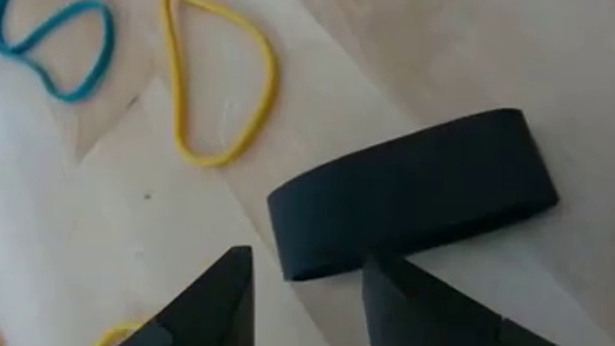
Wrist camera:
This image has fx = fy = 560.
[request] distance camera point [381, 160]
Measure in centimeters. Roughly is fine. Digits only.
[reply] 11
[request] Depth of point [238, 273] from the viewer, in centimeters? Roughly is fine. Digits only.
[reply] 9
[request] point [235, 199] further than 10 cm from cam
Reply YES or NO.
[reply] YES
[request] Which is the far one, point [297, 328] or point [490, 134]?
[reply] point [297, 328]
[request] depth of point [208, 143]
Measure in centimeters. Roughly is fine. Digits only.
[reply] 15
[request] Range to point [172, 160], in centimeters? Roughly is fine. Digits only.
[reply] 16
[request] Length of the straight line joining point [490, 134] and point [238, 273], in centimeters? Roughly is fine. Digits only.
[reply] 5
